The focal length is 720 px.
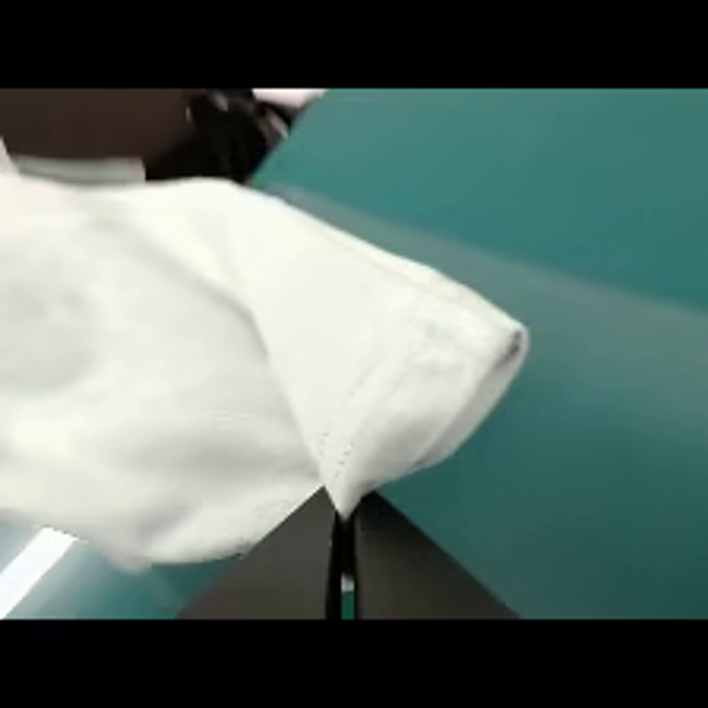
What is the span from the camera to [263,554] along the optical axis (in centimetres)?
12.5

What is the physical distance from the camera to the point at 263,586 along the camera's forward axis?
113 mm

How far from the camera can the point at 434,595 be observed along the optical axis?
0.108 metres

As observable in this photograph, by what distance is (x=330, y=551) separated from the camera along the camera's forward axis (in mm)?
130

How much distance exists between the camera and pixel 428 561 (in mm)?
121

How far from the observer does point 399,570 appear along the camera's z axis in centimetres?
11.8
